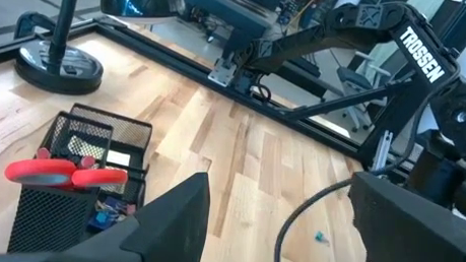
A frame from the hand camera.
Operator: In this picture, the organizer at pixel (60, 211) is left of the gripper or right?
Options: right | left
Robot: left
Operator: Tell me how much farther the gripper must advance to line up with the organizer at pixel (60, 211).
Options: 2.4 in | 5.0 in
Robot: 5.0 in
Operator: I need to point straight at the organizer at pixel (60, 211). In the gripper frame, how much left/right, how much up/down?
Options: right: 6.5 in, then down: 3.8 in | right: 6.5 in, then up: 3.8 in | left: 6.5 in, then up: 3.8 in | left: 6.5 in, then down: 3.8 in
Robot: left: 6.5 in, then down: 3.8 in
